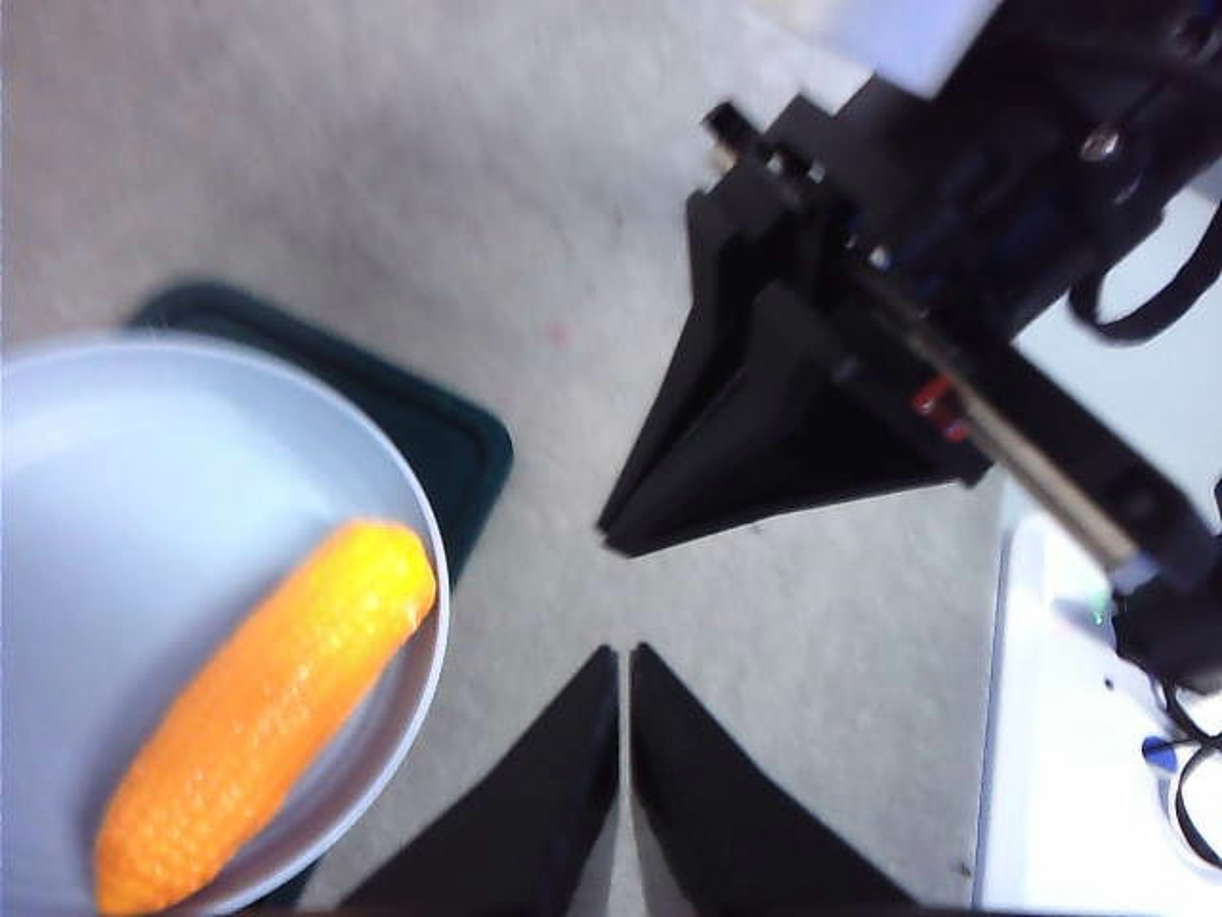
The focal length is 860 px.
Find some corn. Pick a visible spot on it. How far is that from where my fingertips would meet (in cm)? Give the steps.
Where the fingertips would meet: pixel (632, 668), depth ~ 12.3 cm
Corn: pixel (268, 717), depth ~ 26.8 cm
Ahead = object depth - fingertip depth = 26.8 - 12.3 = 14.5 cm
Right of the fingertips ~ -11.1 cm
Down from the fingertips ~ 5.0 cm
Total distance = sqrt(ahead**2 + right**2 + down**2) = sqrt(14.5**2 + (-11.1)**2 + 5.0**2) = 18.9 cm
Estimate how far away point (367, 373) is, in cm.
37.7
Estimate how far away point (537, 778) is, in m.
0.085
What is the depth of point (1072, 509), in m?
0.149
